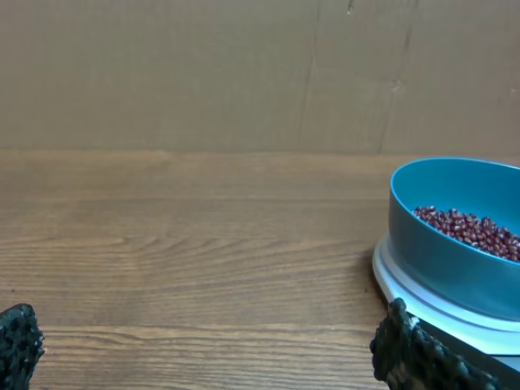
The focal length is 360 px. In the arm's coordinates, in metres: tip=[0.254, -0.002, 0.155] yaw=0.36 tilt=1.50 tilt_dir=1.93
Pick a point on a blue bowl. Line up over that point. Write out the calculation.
Blue bowl: at (502, 289)
Spot straight below the gripper: below the image
Error right in the image ≈ 0.194 m
Error up in the image ≈ 0.106 m
Image right, in the arm's axes = (cos(yaw), sin(yaw)) = (cos(0.36), sin(0.36)) = (0.936, 0.352)
Image up, in the arm's axes = (-sin(yaw), cos(yaw)) = (-0.352, 0.936)
Move = error right × image right + error up × image up = 0.194 × (0.936, 0.352) + 0.106 × (-0.352, 0.936) = (0.144, 0.168) m
Goal = tip + move = (0.254, -0.002) + (0.144, 0.168) = (0.398, 0.166) m
Distance to move = √(0.144² + 0.168²) = 0.221 m
Lined up already (within 0.02 m)? 0.221 ≥ 0.02, so no
